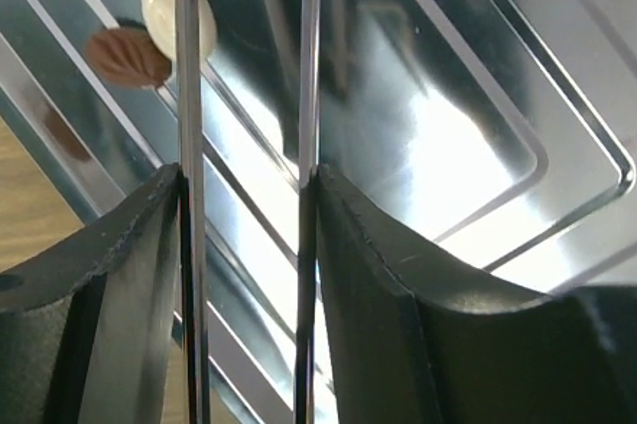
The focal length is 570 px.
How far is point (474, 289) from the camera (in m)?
0.068
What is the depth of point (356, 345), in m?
0.089
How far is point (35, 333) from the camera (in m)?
0.055
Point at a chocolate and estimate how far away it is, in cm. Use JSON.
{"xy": [122, 55], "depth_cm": 23.1}
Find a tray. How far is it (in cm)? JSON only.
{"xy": [510, 49], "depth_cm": 21.1}
